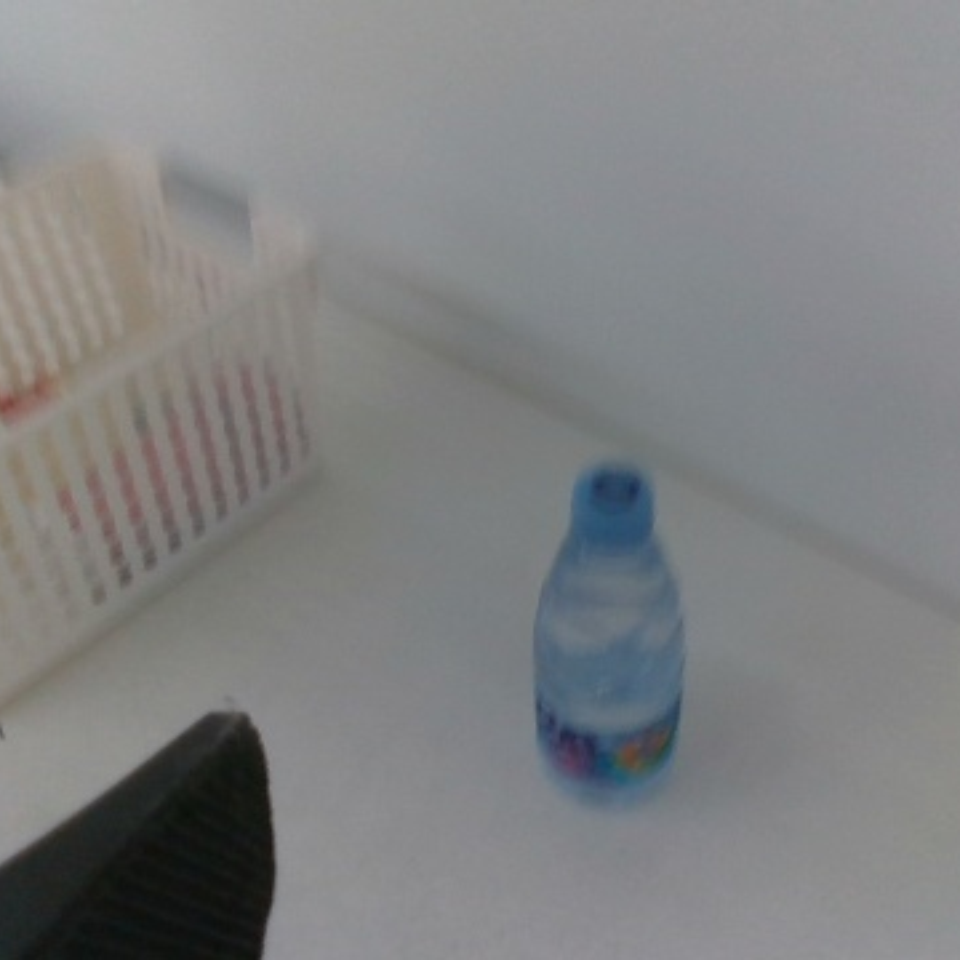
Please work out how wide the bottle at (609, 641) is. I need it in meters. ~0.061 m
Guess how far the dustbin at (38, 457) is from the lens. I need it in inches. ~20.6 in
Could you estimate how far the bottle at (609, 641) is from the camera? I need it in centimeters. ~47.2 cm
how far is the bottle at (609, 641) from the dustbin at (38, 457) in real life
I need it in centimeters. ~26.0 cm
